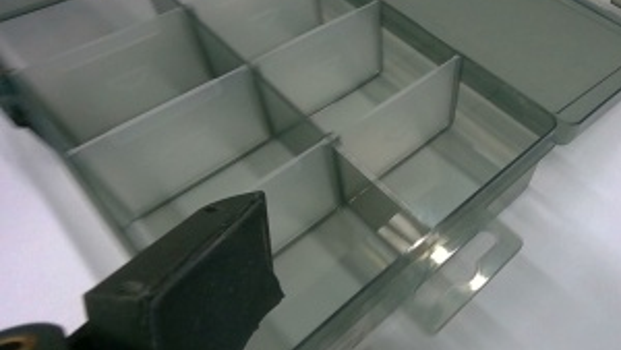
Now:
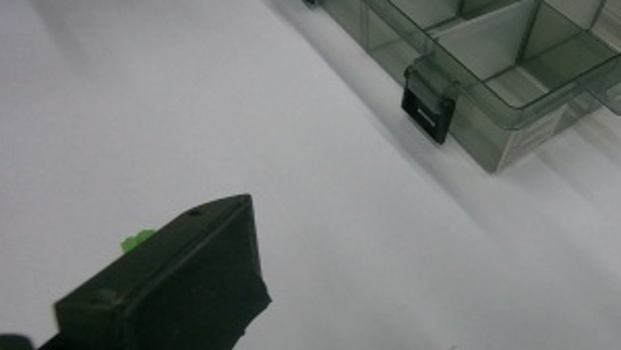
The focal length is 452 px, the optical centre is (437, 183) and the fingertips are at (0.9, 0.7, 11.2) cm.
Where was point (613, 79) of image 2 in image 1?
[429, 266]
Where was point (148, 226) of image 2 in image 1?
out of view
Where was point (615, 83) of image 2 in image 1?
[431, 276]
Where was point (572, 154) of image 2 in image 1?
[404, 347]
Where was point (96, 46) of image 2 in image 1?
out of view
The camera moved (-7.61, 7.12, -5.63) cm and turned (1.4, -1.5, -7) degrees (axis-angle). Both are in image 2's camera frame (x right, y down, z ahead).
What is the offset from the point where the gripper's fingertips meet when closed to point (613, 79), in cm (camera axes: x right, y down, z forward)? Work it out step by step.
Same point in image 1: (429, 266)
Lens distortion: small
With the camera's turn undone = (429, 266) rotated by (-1.4, 1.5, 7) degrees = (430, 277)
Disparity in y = 277 − 79 = 198 px
Pixels from centre = 277 − 183 = 94 px
Depth = (focal length × move down − pixels from centre × move ahead) / disparity = (452 × 7.12 − 94 × (-5.63)) / 198 = (3218.24 − (-529.22)) / 198 = 3747.46 / 198 = 18.9 cm
Right of the camera = (x − centre x) × depth / focal length = (613 − 437) × 18.9 / 452 = 7.4 cm
Down from the camera = (y − centre y) × depth / focal length = (79 − 183) × 18.9 / 452 = -4.3 cm
From the fingertips = (right, down, depth) − fingertips = (7.4, -4.3, 18.9) − (0.9, 0.7, 11.2) = (6.5, -5.0, 7.7) cm
If I closed now, would that point be between the fingertips? no
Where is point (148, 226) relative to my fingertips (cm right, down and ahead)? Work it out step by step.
Same point in image 1: out of view, so can't triangulate
Depth ≈ 16.3 cm
Right of the camera ≈ -10.6 cm
Down from the camera ≈ 1.6 cm
From the fingertips = (right, down, depth) − fingertips = (-10.6, 1.6, 16.3) − (0.9, 0.7, 11.2) = (-11.5, 0.9, 5.1) cm
If I closed now, would that point be between the fingertips? no
